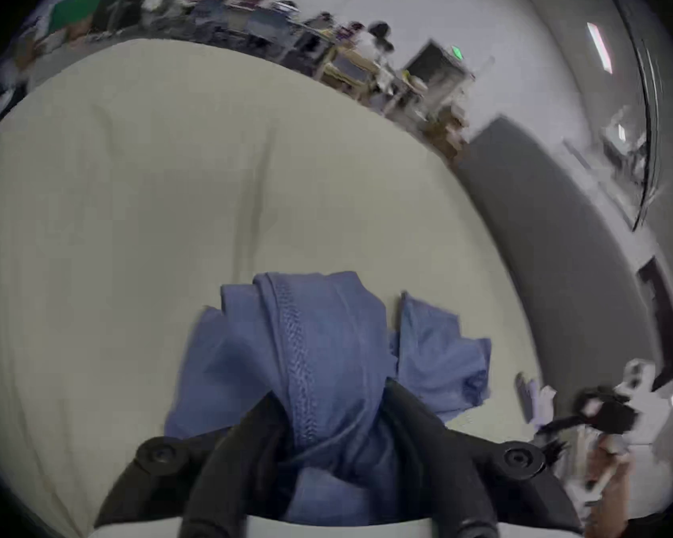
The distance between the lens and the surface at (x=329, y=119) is 58.8 centimeters.
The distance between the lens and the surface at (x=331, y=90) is 83.8 centimeters.
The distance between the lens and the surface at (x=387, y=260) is 37.0 centimeters.
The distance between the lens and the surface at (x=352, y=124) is 66.1 centimeters.
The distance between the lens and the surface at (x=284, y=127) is 43.5 centimeters.
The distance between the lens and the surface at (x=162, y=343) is 15.7 centimeters.
